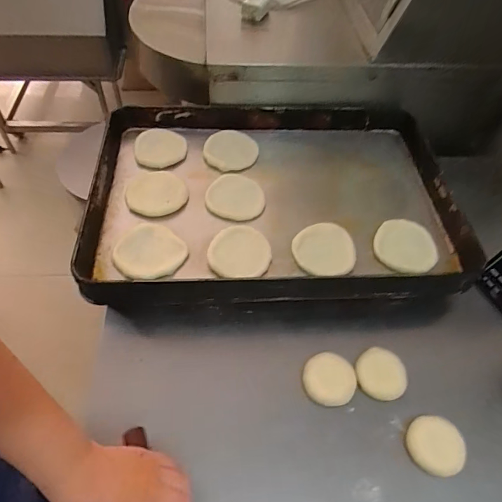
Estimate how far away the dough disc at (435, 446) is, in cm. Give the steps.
Endpoints: (435, 415), (435, 476)
True size ≈ 7.7 cm
Apparent size = 476 - 415 = 61 px
Focal length ≈ 390 px
Distance = focal length · true size / apparent size = 390 · 7.7 / 61 = 49.2 cm
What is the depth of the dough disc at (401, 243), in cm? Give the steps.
Endpoints: (373, 246), (436, 246)
True size ≈ 10.2 cm
Apparent size = 436 - 373 = 63 px
Distance = focal length · true size / apparent size = 390 · 10.2 / 63 = 63.1 cm
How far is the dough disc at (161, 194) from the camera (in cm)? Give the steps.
Endpoints: (125, 195), (189, 195)
True size ≈ 11.0 cm
Apparent size = 189 - 125 = 64 px
Distance = focal length · true size / apparent size = 390 · 11.0 / 64 = 67.0 cm
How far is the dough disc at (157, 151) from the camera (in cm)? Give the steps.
Endpoints: (133, 149), (187, 149)
True size ≈ 10.3 cm
Apparent size = 187 - 133 = 54 px
Distance = focal length · true size / apparent size = 390 · 10.3 / 54 = 74.4 cm
